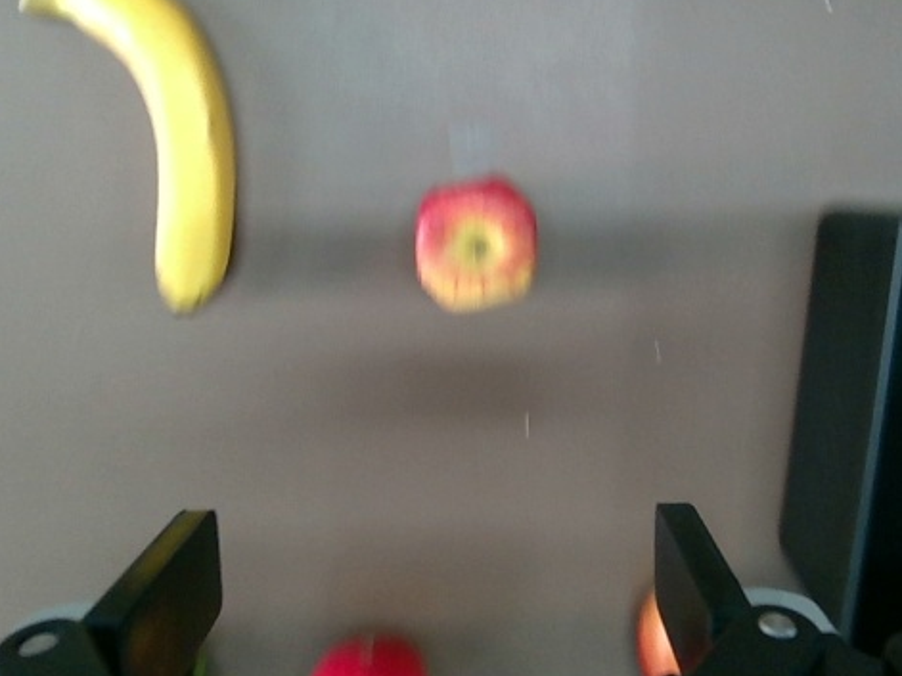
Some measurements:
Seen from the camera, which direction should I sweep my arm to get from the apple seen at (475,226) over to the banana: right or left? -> left
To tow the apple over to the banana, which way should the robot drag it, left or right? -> left
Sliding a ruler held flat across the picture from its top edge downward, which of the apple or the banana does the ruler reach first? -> the banana
